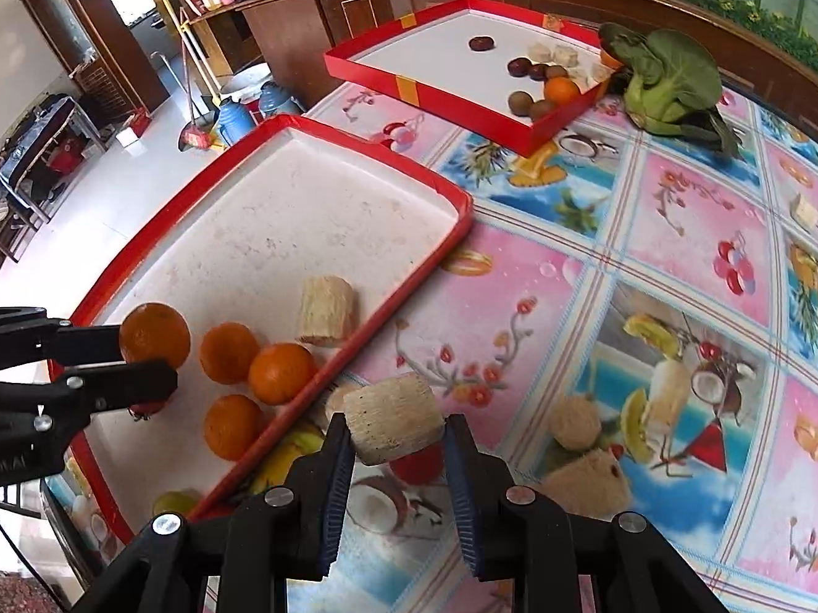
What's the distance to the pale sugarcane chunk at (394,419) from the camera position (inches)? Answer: 4.4 in
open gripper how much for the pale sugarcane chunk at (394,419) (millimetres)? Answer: 27 mm
